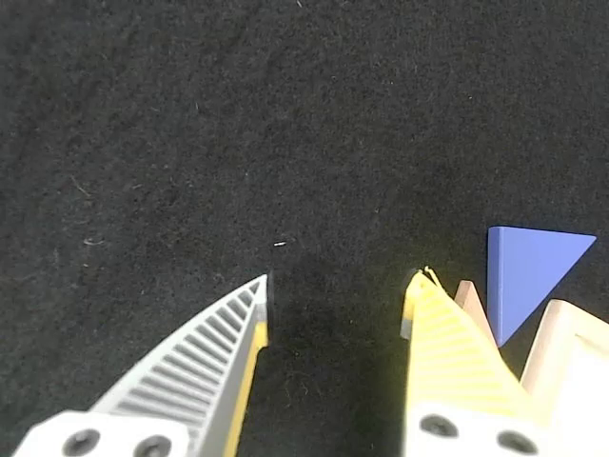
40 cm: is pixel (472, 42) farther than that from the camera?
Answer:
no
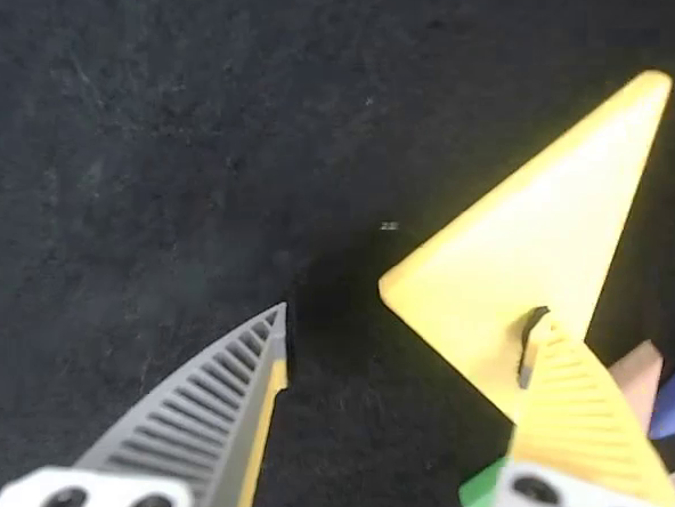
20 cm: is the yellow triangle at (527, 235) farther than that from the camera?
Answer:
no
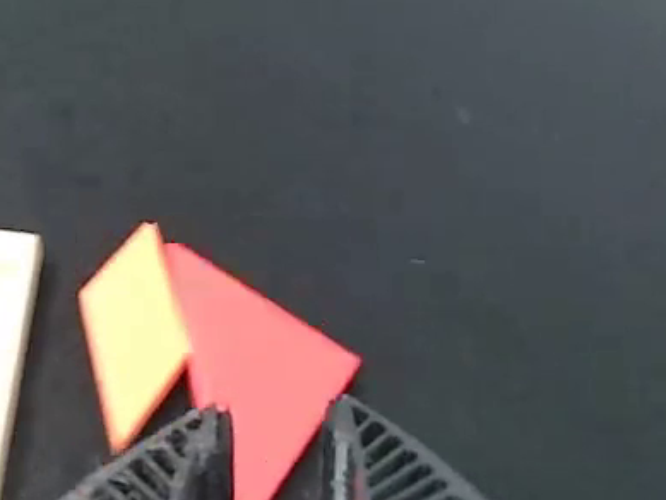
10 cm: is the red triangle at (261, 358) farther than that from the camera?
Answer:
yes
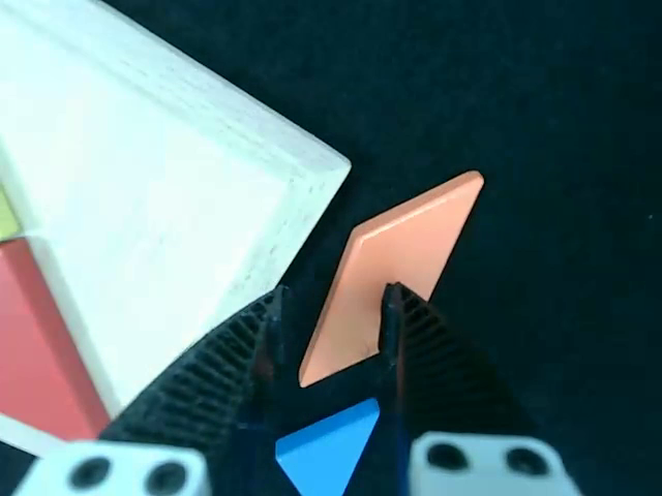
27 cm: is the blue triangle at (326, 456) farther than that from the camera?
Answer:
no
